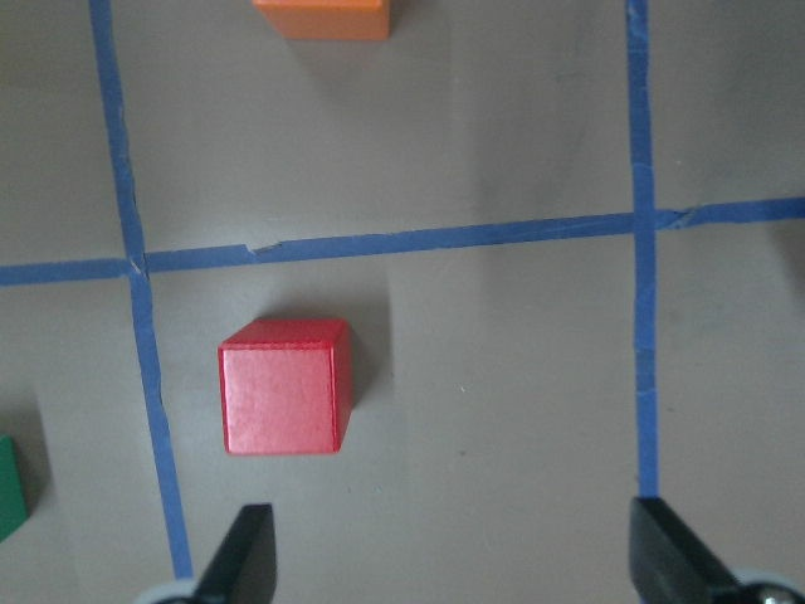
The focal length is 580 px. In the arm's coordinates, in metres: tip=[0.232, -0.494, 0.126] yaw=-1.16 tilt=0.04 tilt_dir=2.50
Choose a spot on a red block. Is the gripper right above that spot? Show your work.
Red block: at (283, 398)
Where the gripper would land: (439, 390)
Error right in the picture ~ -0.065 m
Error up in the picture ~ 0.011 m
Picture right, in the arm's axes = (cos(yaw), sin(yaw)) = (cos(-1.16), sin(-1.16)) = (0.399, -0.917)
Picture up, in the arm's axes = (-sin(yaw), cos(yaw)) = (0.917, 0.399)
Move = error right * picture right + error up * picture up = -0.065 * (0.399, -0.917) + 0.011 * (0.917, 0.399) = (-0.016, 0.064) m
New position = tip + move = (0.232, -0.494) + (-0.016, 0.064) = (0.216, -0.430) m
Length of the move = sqrt((-0.016)**2 + 0.064**2) = 0.066 m
Lined up (within 0.02 m)? 0.066 >= 0.02, so no
